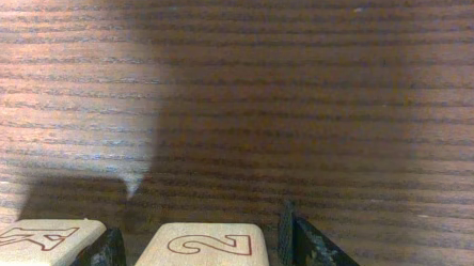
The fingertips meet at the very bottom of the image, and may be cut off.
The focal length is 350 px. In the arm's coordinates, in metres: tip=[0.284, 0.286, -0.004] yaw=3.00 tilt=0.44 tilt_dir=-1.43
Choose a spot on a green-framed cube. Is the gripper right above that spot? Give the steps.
Green-framed cube: at (201, 247)
Going straight down, the gripper lands at: (198, 257)
Error right in the image ≈ 0.002 m
Error up in the image ≈ 0.007 m
Image right, in the arm's axes = (cos(yaw), sin(yaw)) = (cos(3.00), sin(3.00)) = (-0.990, 0.141)
Image up, in the arm's axes = (-sin(yaw), cos(yaw)) = (-0.141, -0.990)
Move = error right × image right + error up × image up = 0.002 × (-0.990, 0.141) + 0.007 × (-0.141, -0.990) = (-0.003, -0.007) m
Goal = tip + move = (0.284, 0.286) + (-0.003, -0.007) = (0.281, 0.279) m
Distance to move = √((-0.003)² + (-0.007)²) = 0.008 m
Lined up (within 0.02 m)? 0.008 < 0.02, so yes
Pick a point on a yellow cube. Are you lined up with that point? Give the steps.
Yellow cube: at (12, 253)
Going straight down, the gripper lands at: (198, 257)
Error right in the image ≈ -0.041 m
Error up in the image ≈ 0.006 m
Image right, in the arm's axes = (cos(yaw), sin(yaw)) = (cos(3.00), sin(3.00)) = (-0.990, 0.141)
Image up, in the arm's axes = (-sin(yaw), cos(yaw)) = (-0.141, -0.990)
Move = error right × image right + error up × image up = -0.041 × (-0.990, 0.141) + 0.006 × (-0.141, -0.990) = (0.040, -0.012) m
Goal = tip + move = (0.284, 0.286) + (0.040, -0.012) = (0.324, 0.274) m
Distance to move = √(0.040² + (-0.012)²) = 0.042 m
Lined up (within 0.02 m)? 0.042 ≥ 0.02, so no
